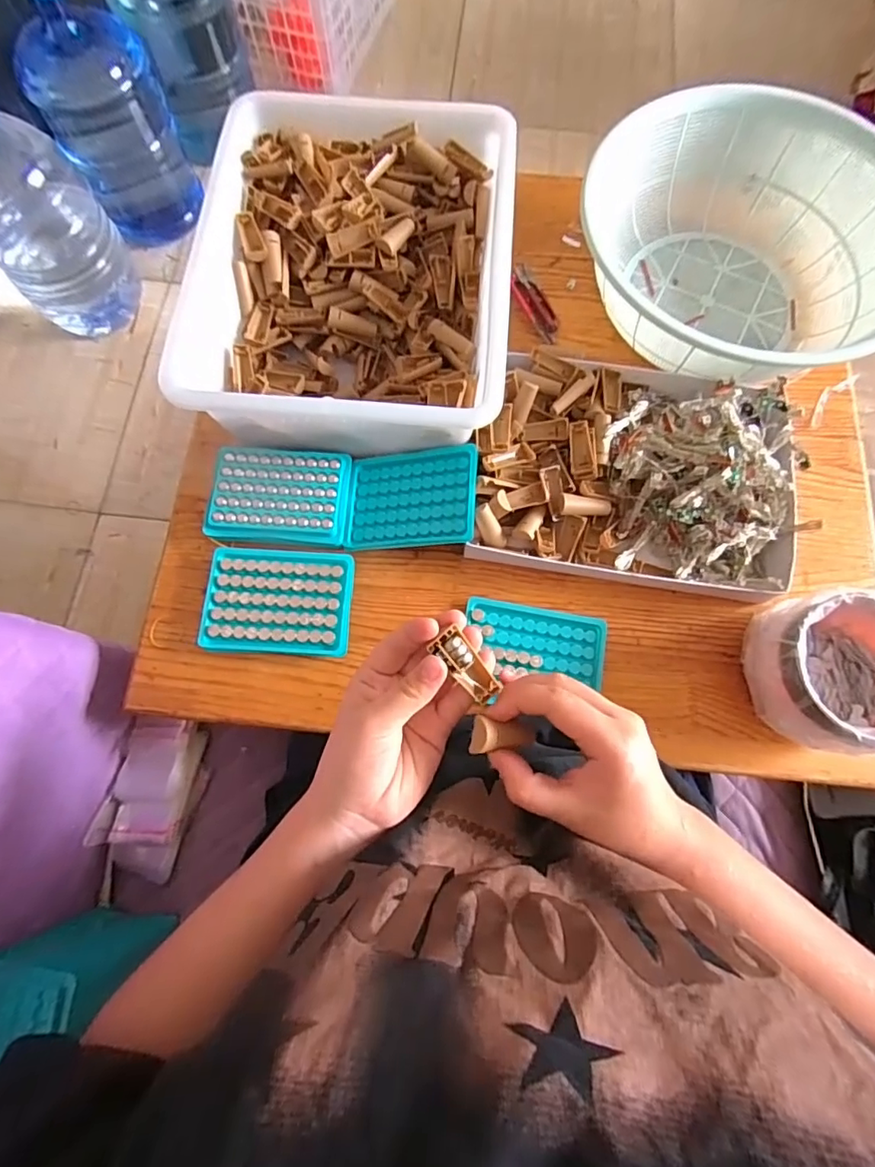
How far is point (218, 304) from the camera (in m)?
0.48
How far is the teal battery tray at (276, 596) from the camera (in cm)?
48.7
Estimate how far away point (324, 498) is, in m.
0.48
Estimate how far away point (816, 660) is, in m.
0.40
